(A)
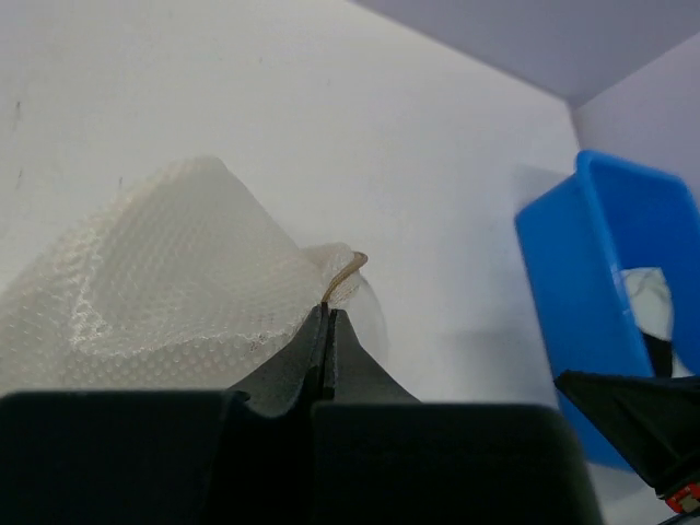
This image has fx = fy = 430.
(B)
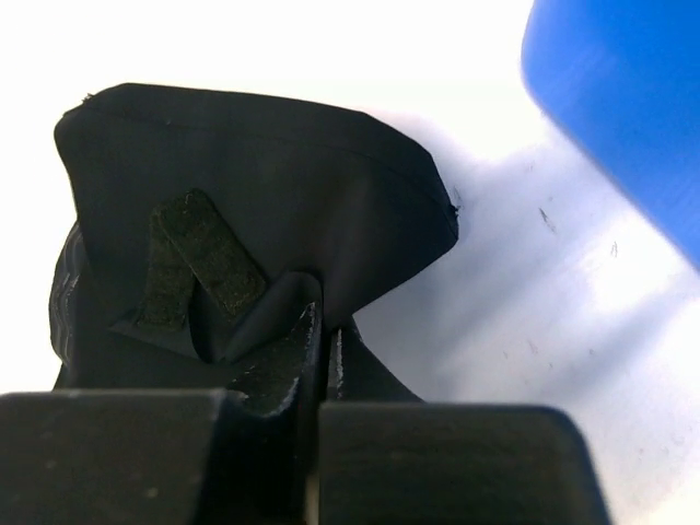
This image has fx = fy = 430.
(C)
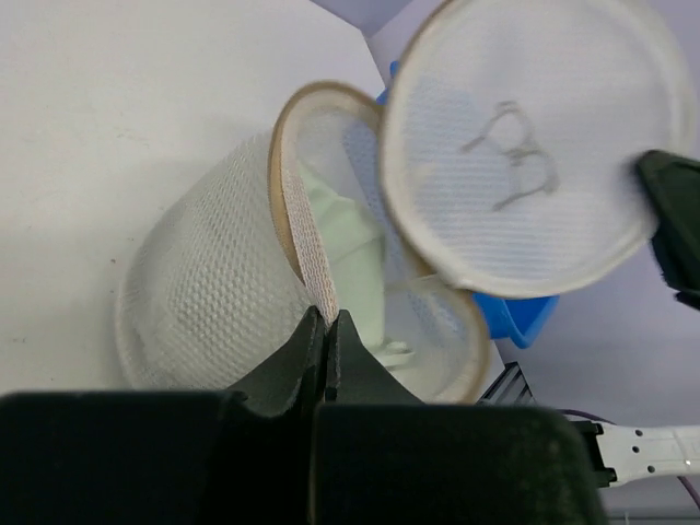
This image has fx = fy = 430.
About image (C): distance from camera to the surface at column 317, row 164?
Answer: 20.9 centimetres
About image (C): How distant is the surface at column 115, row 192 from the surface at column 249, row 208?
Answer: 20.4 centimetres
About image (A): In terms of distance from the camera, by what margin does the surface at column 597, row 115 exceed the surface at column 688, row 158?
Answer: 12.9 centimetres
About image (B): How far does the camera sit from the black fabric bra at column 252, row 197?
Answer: 15.4 centimetres
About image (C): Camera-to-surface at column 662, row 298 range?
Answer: 65.5 centimetres
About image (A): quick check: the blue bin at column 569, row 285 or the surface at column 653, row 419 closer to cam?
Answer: the surface at column 653, row 419
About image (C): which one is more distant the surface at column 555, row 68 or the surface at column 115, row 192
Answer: the surface at column 115, row 192
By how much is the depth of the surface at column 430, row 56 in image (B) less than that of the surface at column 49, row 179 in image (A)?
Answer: 13.7 centimetres
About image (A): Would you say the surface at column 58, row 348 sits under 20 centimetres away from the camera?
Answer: no
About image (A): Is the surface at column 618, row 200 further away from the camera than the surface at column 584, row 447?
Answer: yes
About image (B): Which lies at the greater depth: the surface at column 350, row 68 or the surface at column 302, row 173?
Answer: the surface at column 350, row 68
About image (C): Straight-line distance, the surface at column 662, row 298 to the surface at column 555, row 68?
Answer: 59.9 centimetres
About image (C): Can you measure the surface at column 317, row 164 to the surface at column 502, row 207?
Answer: 9.9 centimetres
